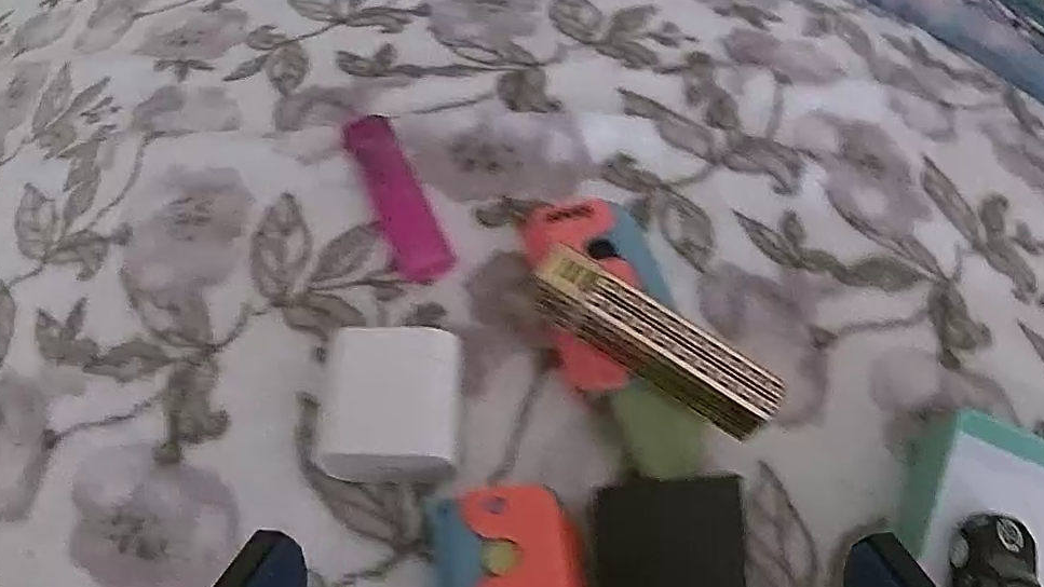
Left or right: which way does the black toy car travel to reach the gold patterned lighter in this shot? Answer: Left
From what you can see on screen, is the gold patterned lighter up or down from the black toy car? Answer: Up
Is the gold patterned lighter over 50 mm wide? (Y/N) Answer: N
